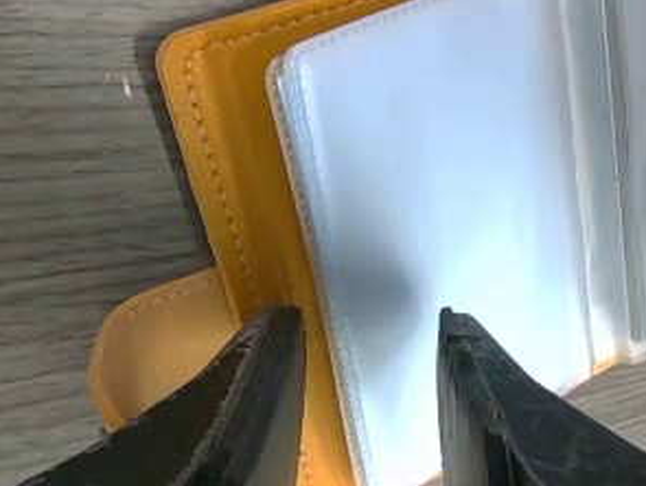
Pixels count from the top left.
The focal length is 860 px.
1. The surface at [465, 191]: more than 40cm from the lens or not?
Nope.
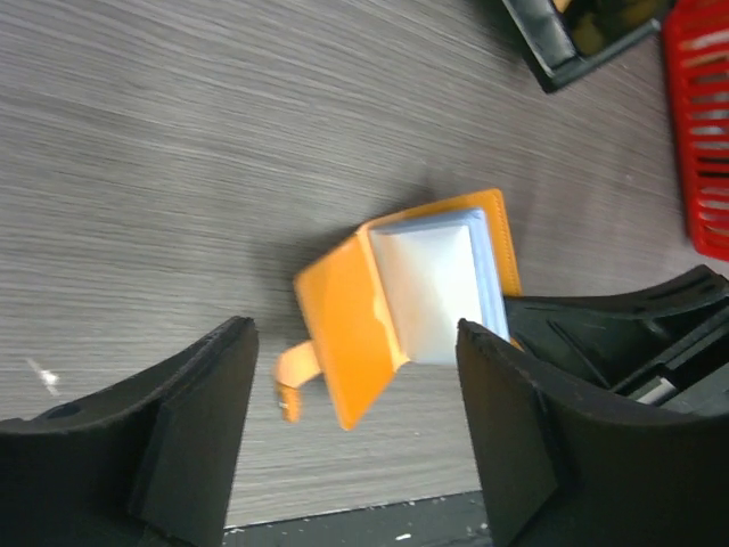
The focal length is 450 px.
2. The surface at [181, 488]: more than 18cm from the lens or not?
Nope.
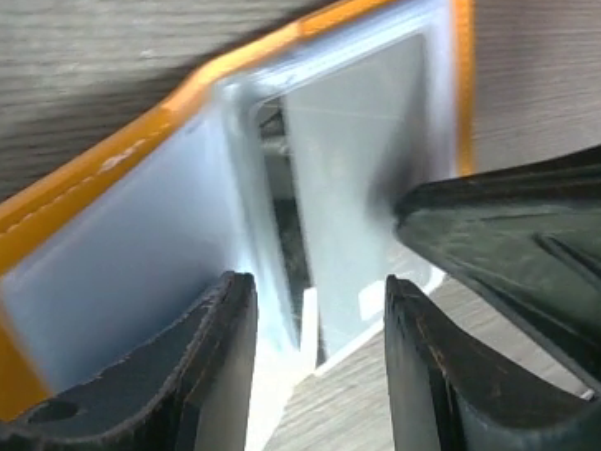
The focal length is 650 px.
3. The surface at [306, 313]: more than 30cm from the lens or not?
Nope.
